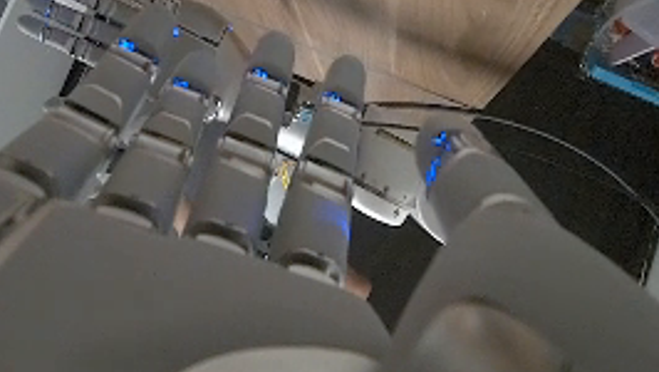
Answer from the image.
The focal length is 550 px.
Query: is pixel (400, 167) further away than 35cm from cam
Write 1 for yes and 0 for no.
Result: 1
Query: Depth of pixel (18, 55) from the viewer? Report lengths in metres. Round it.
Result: 1.71m
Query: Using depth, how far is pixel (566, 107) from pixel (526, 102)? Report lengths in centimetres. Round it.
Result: 14cm
